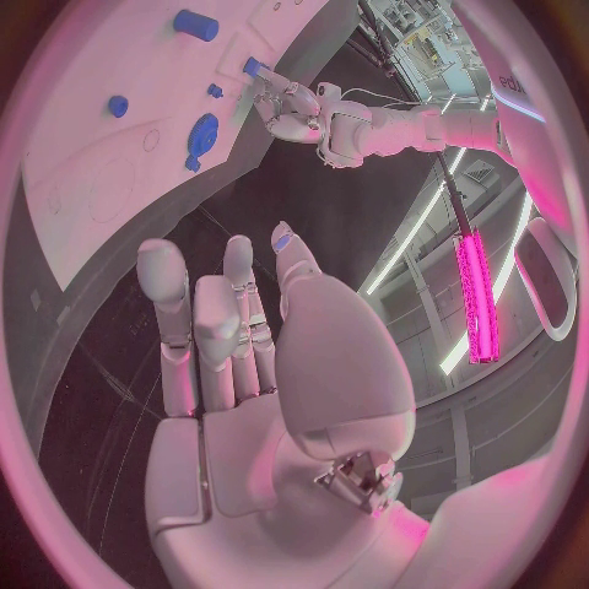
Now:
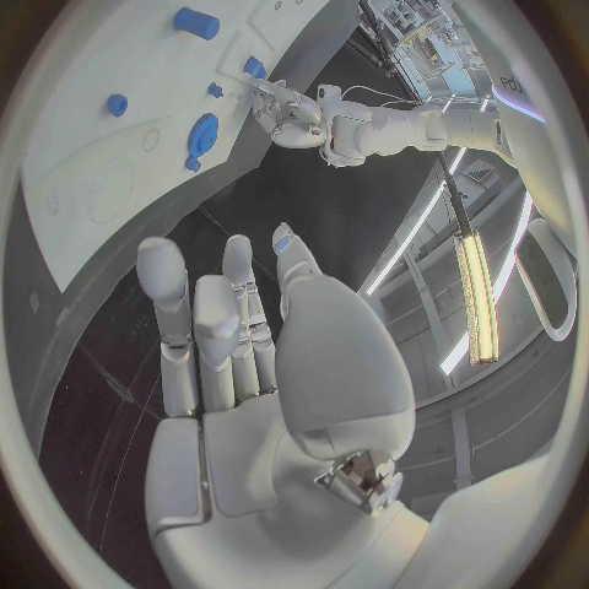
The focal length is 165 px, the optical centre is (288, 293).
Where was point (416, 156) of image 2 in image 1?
[416, 156]
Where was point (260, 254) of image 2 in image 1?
[260, 254]
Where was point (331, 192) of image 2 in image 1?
[331, 191]
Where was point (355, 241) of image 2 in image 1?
[355, 240]
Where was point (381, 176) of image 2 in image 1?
[380, 175]
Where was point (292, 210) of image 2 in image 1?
[291, 210]
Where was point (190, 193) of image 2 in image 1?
[190, 193]
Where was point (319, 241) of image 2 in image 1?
[319, 240]
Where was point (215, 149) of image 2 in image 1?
[215, 148]
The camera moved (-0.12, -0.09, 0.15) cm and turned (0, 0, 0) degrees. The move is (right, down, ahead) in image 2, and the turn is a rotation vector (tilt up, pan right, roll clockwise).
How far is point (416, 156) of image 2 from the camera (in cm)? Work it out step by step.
In image 1: (416, 156)
Lens distortion: too large to triangulate
Depth ~ 80.9 cm
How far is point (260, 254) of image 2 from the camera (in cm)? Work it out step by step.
In image 1: (260, 254)
Lens distortion: too large to triangulate
Depth ~ 103.1 cm
